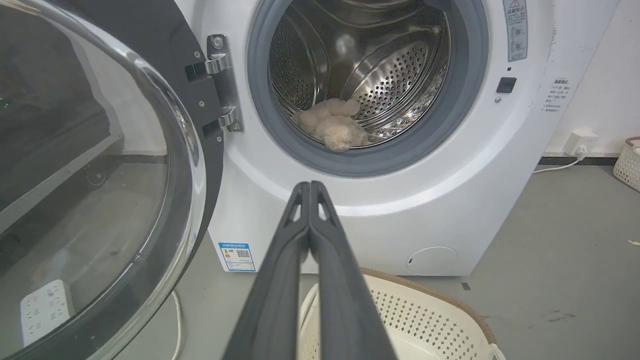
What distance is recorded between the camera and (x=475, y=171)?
0.41 m

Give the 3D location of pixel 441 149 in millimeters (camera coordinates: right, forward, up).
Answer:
(212, 411, 42)

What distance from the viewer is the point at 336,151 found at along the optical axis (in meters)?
0.49

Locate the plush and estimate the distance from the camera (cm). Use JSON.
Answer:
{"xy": [332, 126], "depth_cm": 47.2}

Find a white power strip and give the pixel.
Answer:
(45, 310)

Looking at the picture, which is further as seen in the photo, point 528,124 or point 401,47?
point 401,47

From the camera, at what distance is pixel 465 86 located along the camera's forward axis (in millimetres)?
347

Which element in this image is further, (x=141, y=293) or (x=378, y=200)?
(x=378, y=200)

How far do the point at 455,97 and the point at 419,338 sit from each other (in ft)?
1.54

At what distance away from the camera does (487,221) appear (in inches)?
18.66

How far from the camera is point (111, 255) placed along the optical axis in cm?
26.7

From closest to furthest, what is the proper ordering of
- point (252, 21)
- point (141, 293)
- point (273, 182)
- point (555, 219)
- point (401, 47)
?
point (141, 293) → point (252, 21) → point (273, 182) → point (401, 47) → point (555, 219)

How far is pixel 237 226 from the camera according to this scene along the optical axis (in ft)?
1.67

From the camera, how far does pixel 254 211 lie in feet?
1.58

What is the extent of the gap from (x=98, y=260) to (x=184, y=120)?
0.642 feet

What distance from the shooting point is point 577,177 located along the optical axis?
0.93 meters

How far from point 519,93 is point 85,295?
0.61 m

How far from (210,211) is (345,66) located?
0.49 meters

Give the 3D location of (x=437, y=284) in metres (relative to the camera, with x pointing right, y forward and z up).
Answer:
(0.303, 0.603, -0.275)
